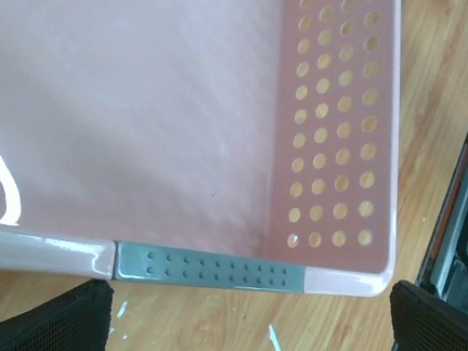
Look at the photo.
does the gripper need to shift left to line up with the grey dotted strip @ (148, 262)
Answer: Yes
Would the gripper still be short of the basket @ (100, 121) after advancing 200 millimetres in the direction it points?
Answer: No
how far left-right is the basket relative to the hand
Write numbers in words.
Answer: Left by seventy-two millimetres
